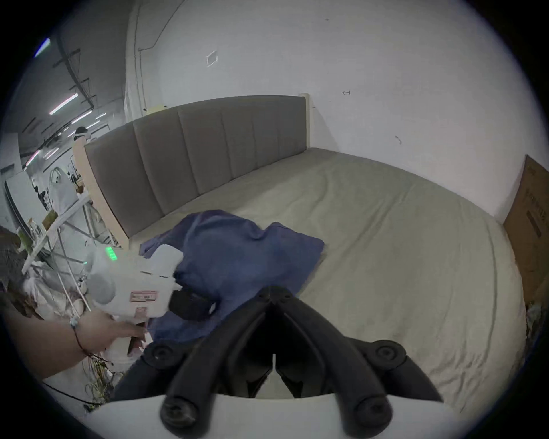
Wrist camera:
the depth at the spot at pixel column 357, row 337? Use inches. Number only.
7.4

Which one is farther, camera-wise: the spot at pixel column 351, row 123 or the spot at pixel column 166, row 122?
spot at pixel column 351, row 123

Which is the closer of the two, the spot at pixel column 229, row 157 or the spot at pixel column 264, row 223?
spot at pixel column 264, row 223

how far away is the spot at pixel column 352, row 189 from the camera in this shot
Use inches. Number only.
21.2

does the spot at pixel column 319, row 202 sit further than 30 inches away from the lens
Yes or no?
no

